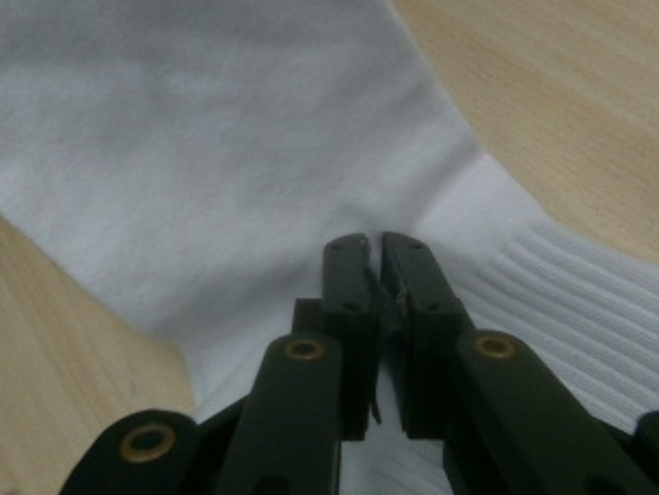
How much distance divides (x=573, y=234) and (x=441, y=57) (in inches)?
2.28

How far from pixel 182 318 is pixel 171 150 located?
4.5 centimetres

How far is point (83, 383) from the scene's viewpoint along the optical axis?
0.427 ft

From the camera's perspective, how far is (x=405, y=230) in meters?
0.099

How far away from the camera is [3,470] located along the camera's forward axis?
130 millimetres

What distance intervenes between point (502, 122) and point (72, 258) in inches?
4.93

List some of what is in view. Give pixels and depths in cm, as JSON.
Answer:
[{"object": "ribbed cuff", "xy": [619, 316], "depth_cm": 10.0}]

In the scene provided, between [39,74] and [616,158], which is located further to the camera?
[39,74]

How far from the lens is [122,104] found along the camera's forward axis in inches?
5.41

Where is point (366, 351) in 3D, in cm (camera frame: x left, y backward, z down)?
(-0.6, -7.3, 1.6)

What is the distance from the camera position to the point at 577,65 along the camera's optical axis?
0.115 m

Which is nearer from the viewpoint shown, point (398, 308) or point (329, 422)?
point (329, 422)

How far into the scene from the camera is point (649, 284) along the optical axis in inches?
3.94

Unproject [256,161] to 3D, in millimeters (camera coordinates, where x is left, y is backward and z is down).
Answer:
(18, -115, -21)

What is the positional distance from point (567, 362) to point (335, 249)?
0.183ft

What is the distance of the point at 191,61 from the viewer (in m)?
0.132

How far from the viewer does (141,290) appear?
129 millimetres
